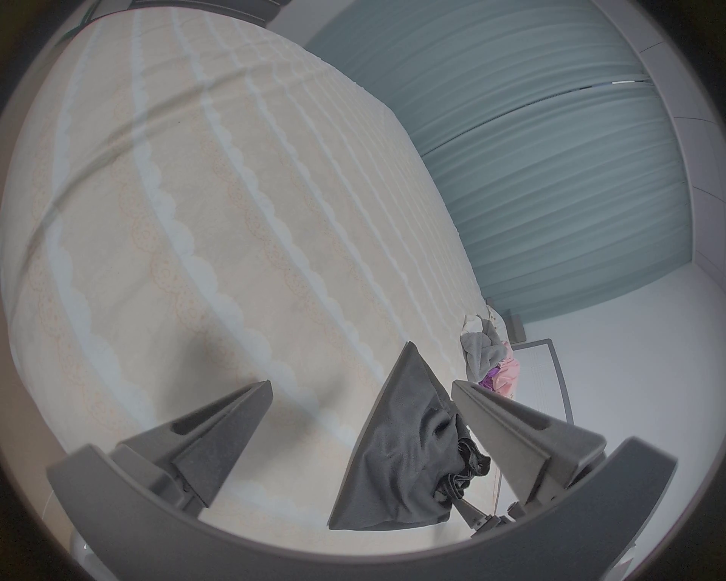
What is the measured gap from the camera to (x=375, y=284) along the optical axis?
0.25 metres

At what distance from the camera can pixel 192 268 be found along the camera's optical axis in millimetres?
99

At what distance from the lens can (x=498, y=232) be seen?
1.28 m

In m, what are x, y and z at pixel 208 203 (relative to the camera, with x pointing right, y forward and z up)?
(-0.113, 0.113, 0.064)

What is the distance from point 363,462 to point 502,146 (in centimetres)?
170.5

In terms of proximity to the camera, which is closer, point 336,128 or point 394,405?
point 394,405

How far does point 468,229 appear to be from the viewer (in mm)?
1378

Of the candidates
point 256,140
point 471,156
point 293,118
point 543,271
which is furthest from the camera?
point 543,271

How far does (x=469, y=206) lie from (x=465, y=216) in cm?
8.1

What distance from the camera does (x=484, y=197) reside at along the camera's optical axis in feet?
3.96

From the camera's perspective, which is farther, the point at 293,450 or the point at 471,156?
the point at 471,156

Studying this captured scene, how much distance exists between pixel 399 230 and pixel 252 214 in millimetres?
274

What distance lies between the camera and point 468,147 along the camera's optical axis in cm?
107.6

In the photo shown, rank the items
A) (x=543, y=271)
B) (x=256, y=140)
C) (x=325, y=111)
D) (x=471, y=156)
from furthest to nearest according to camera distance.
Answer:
(x=543, y=271) > (x=471, y=156) > (x=325, y=111) > (x=256, y=140)

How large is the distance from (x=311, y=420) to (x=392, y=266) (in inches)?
9.03

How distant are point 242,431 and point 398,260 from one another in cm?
29.7

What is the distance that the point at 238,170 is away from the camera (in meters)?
0.14

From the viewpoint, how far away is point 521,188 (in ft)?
3.44

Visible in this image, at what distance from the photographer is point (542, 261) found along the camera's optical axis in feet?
3.92

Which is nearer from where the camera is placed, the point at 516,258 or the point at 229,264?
the point at 229,264

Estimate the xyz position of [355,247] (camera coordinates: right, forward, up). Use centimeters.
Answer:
(-0.9, 23.6, 5.3)

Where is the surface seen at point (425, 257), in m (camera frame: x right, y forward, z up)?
(0.145, 0.435, 0.077)

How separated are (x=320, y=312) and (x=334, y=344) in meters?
0.03
